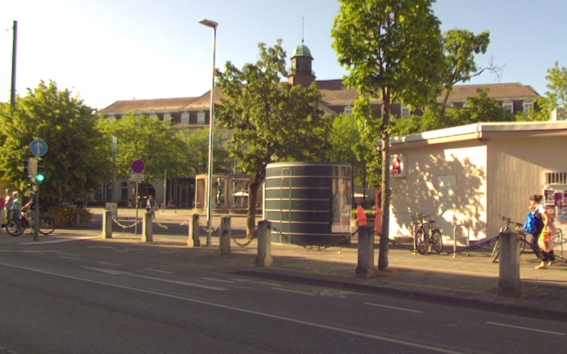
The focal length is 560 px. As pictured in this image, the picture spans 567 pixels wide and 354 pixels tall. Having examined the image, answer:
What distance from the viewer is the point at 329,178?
18.2 m

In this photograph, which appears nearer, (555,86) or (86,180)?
(86,180)

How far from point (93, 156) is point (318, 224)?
16.5 m

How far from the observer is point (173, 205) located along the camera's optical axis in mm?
75929

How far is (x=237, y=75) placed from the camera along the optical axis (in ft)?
74.9

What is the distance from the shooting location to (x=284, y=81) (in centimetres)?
2320

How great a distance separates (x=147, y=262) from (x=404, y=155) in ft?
36.9

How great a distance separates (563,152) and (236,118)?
1326 cm

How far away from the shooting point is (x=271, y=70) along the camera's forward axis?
23.4 m

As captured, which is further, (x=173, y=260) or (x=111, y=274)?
(x=173, y=260)

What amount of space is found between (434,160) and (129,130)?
66.2m

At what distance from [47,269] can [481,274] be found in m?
9.72

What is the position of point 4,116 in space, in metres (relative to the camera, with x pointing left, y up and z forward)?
(15.79, 3.36, 32.47)

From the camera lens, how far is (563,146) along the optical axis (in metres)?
17.5

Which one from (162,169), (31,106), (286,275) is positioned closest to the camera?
(286,275)

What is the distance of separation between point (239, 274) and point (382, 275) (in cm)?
328

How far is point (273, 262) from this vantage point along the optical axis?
12.9 m

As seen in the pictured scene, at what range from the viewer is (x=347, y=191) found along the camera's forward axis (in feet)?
60.7

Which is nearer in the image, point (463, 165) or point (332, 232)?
point (332, 232)

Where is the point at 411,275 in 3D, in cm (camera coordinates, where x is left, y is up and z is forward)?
(-271, -203, 1180)

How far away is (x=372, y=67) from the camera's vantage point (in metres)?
11.0

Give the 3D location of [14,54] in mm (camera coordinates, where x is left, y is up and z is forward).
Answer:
(14652, 6485, 31217)

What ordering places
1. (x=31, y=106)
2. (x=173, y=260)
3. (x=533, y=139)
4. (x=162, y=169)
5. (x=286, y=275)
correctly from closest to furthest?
(x=286, y=275), (x=173, y=260), (x=533, y=139), (x=31, y=106), (x=162, y=169)
